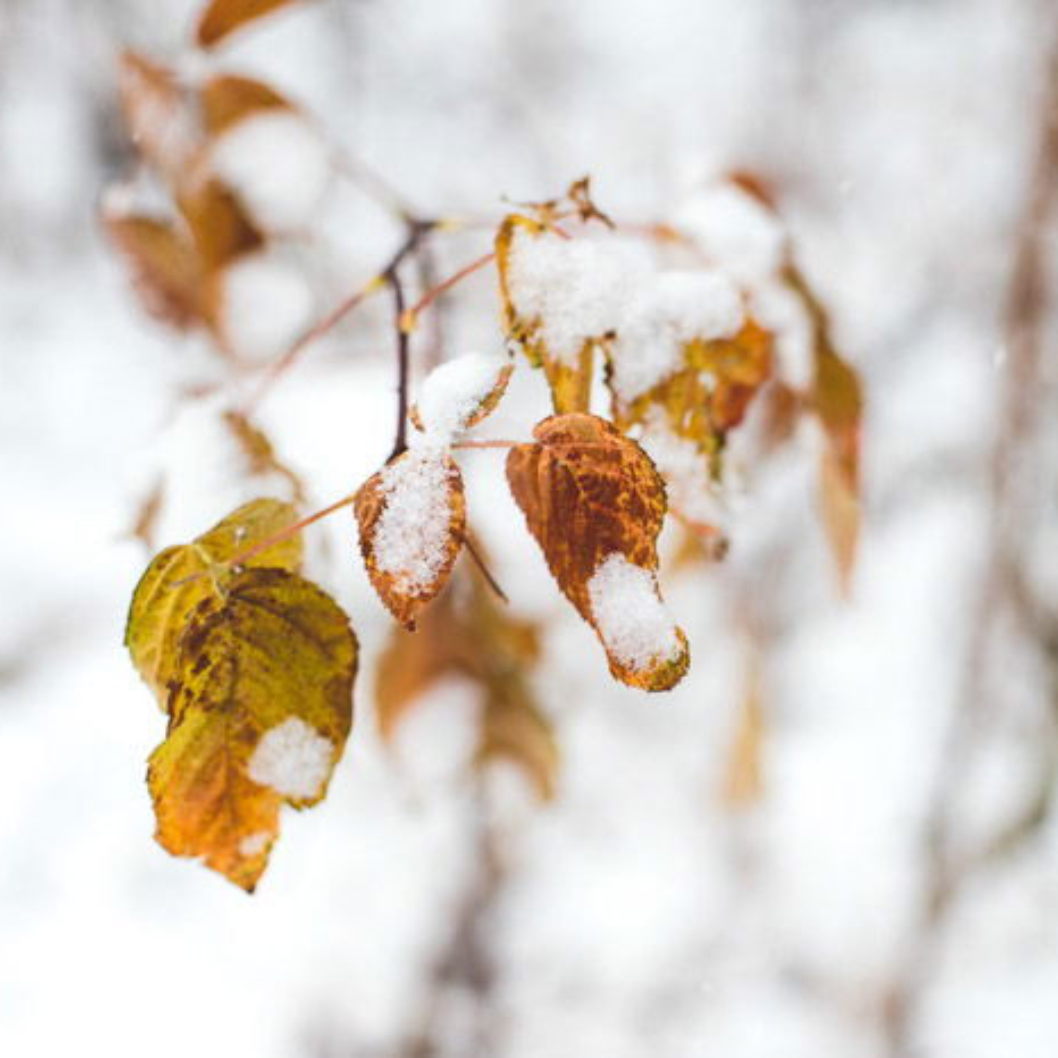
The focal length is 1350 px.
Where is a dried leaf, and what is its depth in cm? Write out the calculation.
Location: (836, 427)
Edges: (793, 264), (847, 589)
Size in pixels = √((847 - 793)² + (589 - 264)²) = 329 px
Physical size ≈ 5.0 cm
Depth = focal length × physical size / size in pixels = 1350 × 5.0 / 329 = 20.5 cm
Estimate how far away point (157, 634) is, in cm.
13.8
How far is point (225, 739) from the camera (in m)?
0.14
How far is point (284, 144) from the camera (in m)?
0.22
